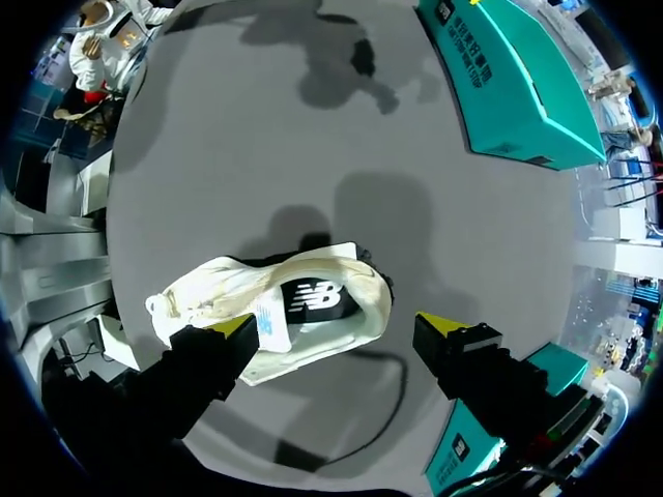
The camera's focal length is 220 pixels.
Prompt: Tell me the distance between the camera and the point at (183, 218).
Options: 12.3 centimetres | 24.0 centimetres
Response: 24.0 centimetres

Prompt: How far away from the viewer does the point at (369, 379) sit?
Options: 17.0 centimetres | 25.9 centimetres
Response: 25.9 centimetres

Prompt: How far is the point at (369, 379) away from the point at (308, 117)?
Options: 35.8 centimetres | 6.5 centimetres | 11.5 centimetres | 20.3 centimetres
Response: 35.8 centimetres

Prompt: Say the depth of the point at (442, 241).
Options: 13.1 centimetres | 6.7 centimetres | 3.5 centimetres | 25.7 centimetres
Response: 25.7 centimetres

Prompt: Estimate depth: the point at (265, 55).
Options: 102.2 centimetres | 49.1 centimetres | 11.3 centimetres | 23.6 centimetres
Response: 23.6 centimetres

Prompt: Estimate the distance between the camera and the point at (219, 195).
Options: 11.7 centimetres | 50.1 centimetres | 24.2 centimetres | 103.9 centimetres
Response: 24.2 centimetres

